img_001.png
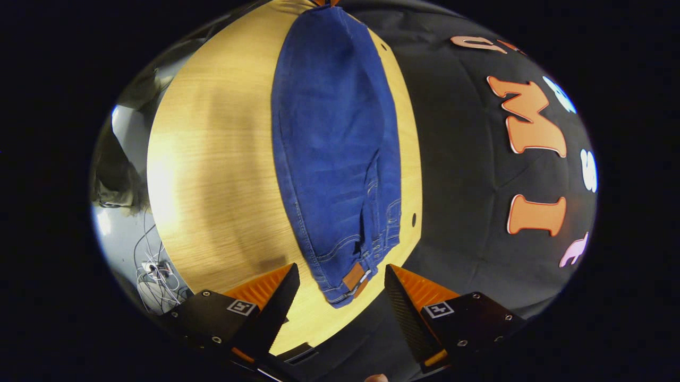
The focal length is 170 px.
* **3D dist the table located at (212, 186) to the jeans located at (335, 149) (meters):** 0.142
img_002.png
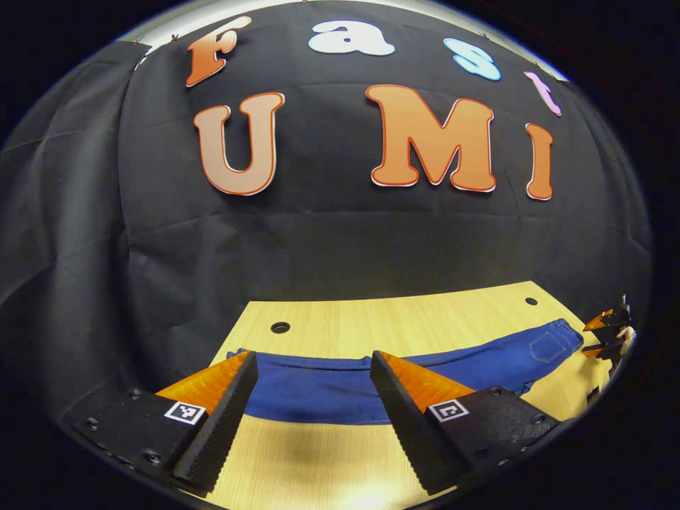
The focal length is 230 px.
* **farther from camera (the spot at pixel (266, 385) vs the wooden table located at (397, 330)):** wooden table located at (397, 330)
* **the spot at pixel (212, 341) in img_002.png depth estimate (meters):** 0.686
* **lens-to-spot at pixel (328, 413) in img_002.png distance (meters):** 0.324
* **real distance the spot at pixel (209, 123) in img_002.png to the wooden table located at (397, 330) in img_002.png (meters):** 0.843
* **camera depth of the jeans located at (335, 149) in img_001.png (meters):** 0.197
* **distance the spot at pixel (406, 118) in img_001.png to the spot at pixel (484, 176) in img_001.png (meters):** 0.376
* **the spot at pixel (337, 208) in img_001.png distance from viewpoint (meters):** 0.200
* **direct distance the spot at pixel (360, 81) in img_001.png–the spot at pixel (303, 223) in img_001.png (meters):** 0.273
